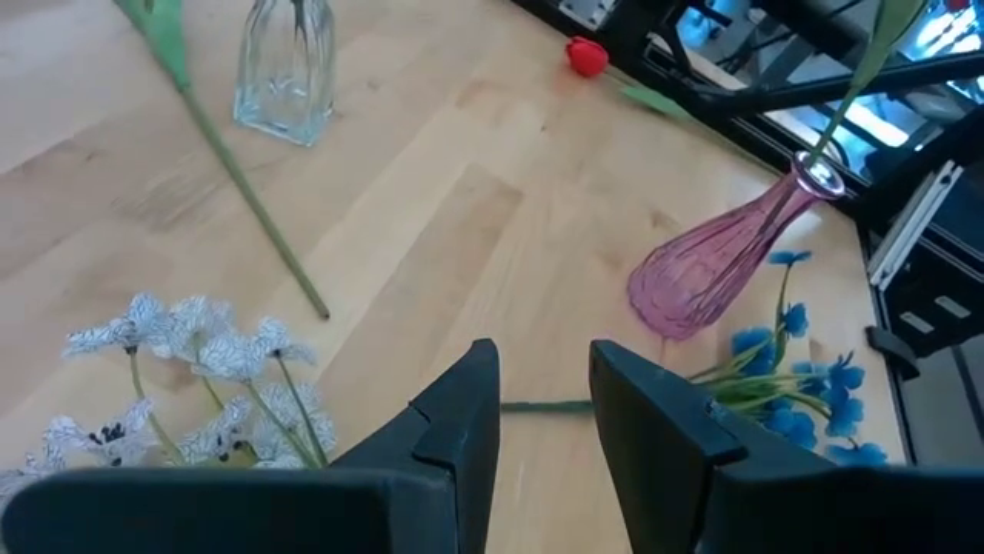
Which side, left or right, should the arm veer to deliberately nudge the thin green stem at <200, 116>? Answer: left
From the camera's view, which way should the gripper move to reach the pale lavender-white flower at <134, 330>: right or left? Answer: left
